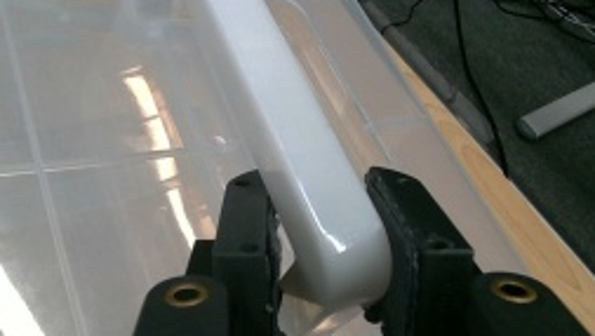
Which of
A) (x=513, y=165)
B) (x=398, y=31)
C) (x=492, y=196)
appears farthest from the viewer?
(x=398, y=31)

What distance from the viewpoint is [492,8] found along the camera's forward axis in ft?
5.35

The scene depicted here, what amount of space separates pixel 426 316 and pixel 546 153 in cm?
145.2

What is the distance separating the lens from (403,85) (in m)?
0.44

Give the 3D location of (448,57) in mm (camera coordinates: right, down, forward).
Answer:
(425, -313, 1469)

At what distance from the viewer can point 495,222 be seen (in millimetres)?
394

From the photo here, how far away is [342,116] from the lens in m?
0.41

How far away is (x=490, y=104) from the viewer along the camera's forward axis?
141.3cm

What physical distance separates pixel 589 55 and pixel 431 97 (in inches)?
56.62

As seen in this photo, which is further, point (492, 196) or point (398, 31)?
point (398, 31)

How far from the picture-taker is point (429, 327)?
0.241 ft

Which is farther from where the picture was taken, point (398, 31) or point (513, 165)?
point (398, 31)

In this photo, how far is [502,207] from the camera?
0.41 m

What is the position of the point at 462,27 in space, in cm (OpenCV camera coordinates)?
(49.1, -42.1, 155.0)

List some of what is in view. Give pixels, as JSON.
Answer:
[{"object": "white handle", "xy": [276, 90]}]

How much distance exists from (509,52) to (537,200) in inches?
19.38

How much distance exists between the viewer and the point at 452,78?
1.43 metres
